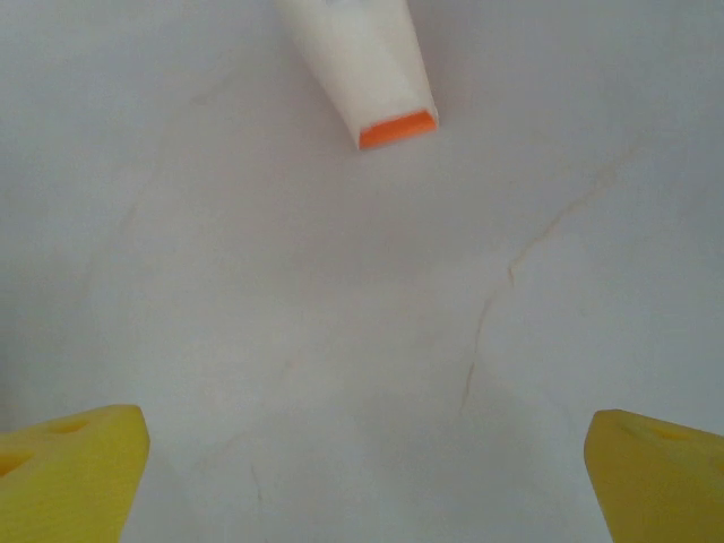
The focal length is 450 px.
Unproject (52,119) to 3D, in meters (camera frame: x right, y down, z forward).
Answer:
(-0.252, -0.125, 0.361)

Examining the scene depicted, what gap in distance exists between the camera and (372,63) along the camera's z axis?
0.235m

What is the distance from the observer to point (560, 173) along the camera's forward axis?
0.259m

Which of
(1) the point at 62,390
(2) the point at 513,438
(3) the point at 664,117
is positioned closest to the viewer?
(2) the point at 513,438

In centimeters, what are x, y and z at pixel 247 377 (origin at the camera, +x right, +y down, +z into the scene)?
(-6.8, 6.4, 26.9)

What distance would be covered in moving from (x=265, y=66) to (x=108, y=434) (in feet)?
1.005

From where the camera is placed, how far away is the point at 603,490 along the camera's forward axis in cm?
8.9

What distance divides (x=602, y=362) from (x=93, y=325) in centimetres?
31.7

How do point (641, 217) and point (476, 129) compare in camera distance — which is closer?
point (641, 217)

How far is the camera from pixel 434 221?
0.268 m

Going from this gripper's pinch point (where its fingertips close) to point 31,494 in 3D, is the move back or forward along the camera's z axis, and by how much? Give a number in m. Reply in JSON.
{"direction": "back", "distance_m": 0.030}

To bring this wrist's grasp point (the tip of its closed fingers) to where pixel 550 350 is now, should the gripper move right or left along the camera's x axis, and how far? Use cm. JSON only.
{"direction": "right", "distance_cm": 10.0}

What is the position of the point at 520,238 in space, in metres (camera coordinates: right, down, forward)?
(0.092, -0.019, 0.255)

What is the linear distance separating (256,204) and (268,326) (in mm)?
84

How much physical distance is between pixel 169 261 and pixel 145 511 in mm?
155

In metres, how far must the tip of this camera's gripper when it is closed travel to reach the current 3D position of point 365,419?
0.162

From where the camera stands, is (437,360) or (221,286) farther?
(221,286)

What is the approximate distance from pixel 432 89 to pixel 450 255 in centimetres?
11.4

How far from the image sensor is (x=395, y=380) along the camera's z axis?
0.819ft

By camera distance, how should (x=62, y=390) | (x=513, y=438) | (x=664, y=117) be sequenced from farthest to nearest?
(x=62, y=390) > (x=664, y=117) > (x=513, y=438)

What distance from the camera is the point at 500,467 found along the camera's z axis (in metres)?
0.227

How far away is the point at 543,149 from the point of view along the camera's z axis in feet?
0.869

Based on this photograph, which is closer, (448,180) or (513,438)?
(513,438)

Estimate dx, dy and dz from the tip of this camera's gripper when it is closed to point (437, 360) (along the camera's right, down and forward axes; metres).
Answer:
(0.042, 0.016, 0.154)

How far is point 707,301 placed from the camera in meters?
0.226

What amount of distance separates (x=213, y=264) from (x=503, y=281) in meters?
0.184

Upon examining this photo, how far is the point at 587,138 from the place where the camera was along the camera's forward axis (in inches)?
10.27
